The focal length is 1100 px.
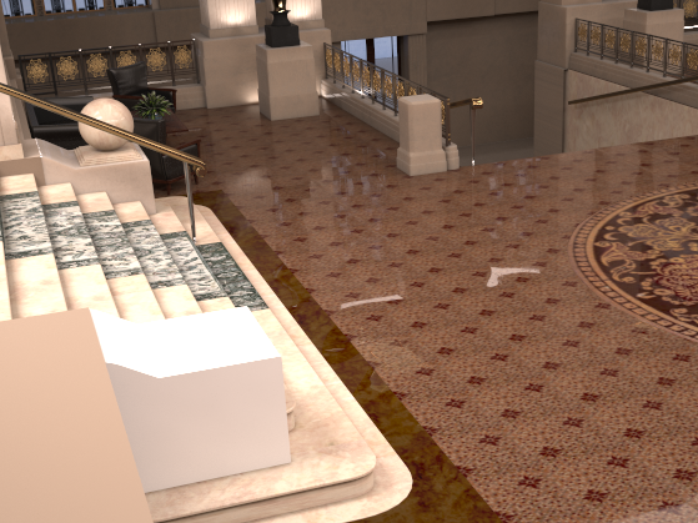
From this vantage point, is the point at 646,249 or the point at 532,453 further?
the point at 646,249

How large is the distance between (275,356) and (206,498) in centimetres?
85

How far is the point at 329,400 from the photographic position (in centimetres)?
691

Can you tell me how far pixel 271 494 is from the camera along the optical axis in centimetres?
587

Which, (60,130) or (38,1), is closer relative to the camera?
(60,130)

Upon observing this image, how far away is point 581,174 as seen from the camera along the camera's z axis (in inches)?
479

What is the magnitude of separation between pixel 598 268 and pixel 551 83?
991 centimetres

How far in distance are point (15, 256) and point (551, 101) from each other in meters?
12.7

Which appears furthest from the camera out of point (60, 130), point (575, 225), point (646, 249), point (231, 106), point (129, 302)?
point (231, 106)

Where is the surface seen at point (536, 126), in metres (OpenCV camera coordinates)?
(3.28, -2.34, 19.45)

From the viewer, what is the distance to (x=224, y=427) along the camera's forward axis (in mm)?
5991

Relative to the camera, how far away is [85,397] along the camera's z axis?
525 cm

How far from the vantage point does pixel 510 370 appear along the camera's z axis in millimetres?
7522

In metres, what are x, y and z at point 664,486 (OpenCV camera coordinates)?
(1.76, 1.25, 5.99)

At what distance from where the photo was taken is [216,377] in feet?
19.3

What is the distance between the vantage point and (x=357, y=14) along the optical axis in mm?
23816

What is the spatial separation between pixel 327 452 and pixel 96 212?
4217 millimetres

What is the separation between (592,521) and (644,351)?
2.27 metres

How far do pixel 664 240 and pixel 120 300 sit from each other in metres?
5.04

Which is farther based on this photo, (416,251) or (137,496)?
(416,251)

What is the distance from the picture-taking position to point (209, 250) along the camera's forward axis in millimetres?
9875

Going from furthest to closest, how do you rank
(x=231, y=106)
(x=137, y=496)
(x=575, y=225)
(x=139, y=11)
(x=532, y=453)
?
(x=139, y=11) → (x=231, y=106) → (x=575, y=225) → (x=532, y=453) → (x=137, y=496)

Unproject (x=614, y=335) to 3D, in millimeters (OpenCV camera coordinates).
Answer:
(1947, 540, 7982)
